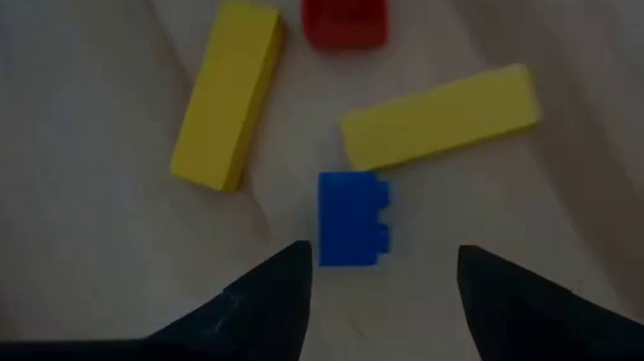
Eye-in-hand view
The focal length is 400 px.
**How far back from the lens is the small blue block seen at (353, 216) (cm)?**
13.3 centimetres, roughly.

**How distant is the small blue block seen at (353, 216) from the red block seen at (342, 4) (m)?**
approx 0.078 metres

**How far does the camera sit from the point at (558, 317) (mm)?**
I'd estimate 62 millimetres.

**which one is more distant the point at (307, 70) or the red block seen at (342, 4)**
The point at (307, 70) is further away.

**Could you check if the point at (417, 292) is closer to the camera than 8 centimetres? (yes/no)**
No.

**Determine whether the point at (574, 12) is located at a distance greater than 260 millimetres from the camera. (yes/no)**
No.

